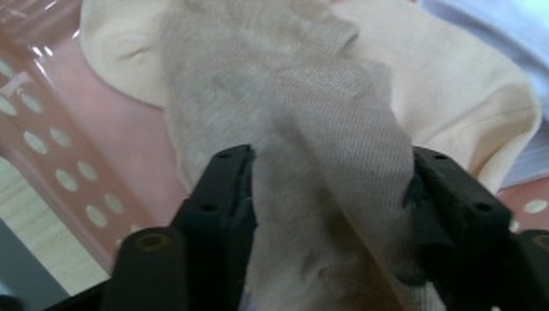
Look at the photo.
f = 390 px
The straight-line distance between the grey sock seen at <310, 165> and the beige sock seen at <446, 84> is 8.0 cm.
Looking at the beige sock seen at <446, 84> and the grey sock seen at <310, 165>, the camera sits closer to the grey sock.
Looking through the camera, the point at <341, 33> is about 12.0 cm away.
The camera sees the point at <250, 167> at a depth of 9.8 cm.
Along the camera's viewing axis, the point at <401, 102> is 14.8 cm out.
